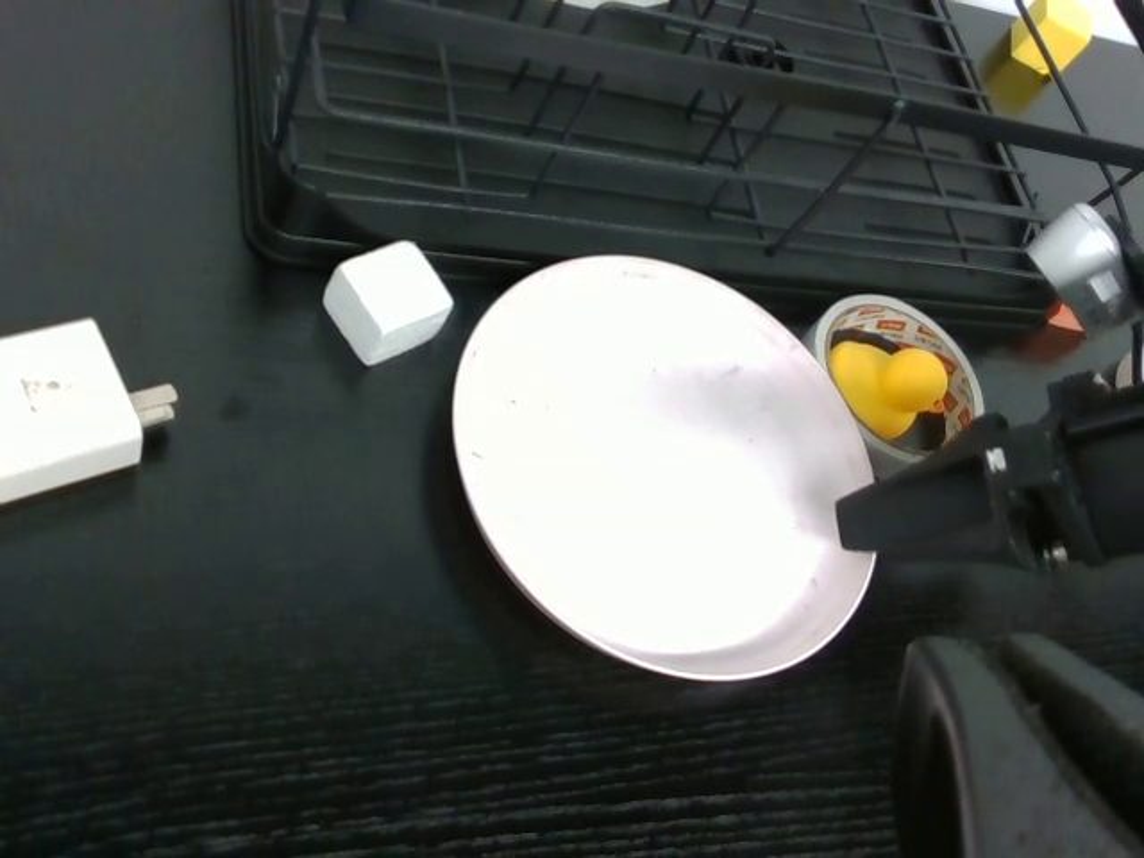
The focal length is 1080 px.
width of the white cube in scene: 4.4 centimetres
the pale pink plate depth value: 44.8 centimetres
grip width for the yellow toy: 4.4 centimetres
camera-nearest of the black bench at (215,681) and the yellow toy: the black bench
